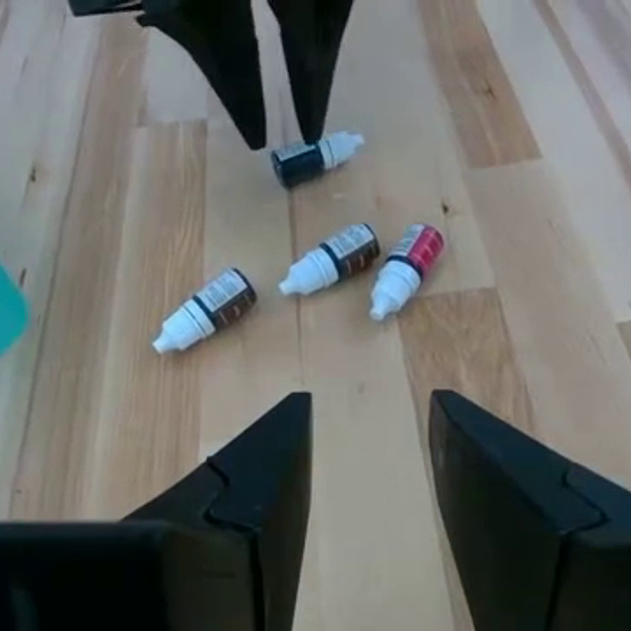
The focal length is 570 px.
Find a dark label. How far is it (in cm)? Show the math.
Position in the image: (226, 297)
Edges: (207, 313), (248, 283)
Size in the image = √((248 - 207)² + (313 - 283)²) = 51 px
Actual size ≈ 2.2 cm
Distance = focal length · actual size / size in the image = 570 · 2.2 / 51 = 24.6 cm
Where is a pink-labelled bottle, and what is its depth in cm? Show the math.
Position in the image: (414, 256)
Edges: (371, 318), (433, 228)
Size in the image = √((433 - 371)² + (318 - 228)²) = 109 px
Actual size ≈ 5.0 cm
Distance = focal length · actual size / size in the image = 570 · 5.0 / 109 = 26.1 cm
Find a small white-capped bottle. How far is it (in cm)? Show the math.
Position in the image: (347, 253)
Edges: (282, 294), (375, 236)
Size in the image = √((375 - 282)² + (294 - 236)²) = 110 px
Actual size ≈ 4.8 cm
Distance = focal length · actual size / size in the image = 570 · 4.8 / 110 = 24.9 cm
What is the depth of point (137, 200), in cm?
30.6
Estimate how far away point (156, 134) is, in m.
0.332
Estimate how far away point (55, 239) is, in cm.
29.7
